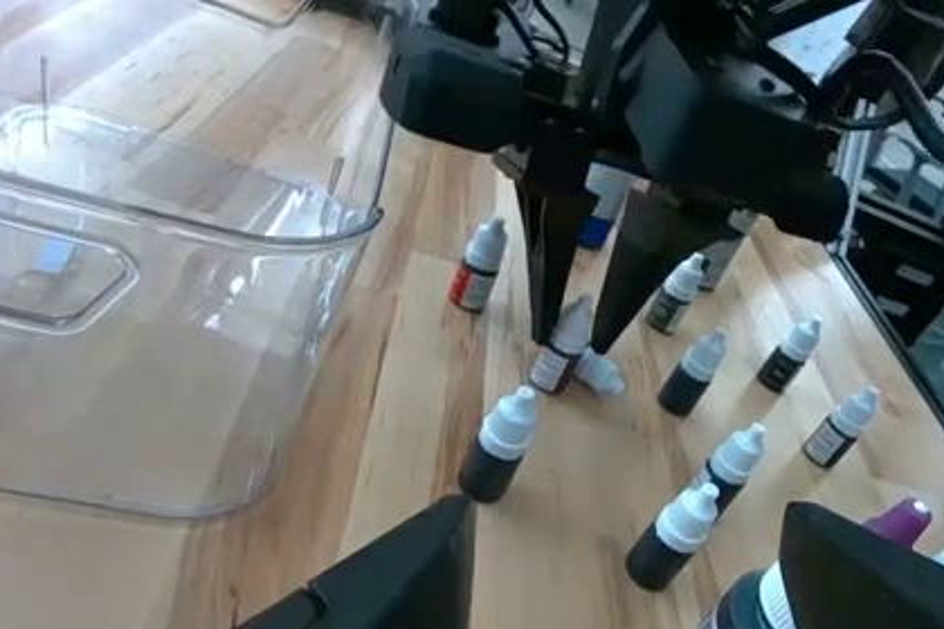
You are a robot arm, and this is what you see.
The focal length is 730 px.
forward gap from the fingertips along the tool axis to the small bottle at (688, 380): 24.1 cm
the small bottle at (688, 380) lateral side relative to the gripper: right
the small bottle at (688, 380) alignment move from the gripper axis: 4.3 cm to the right, then 5.1 cm down
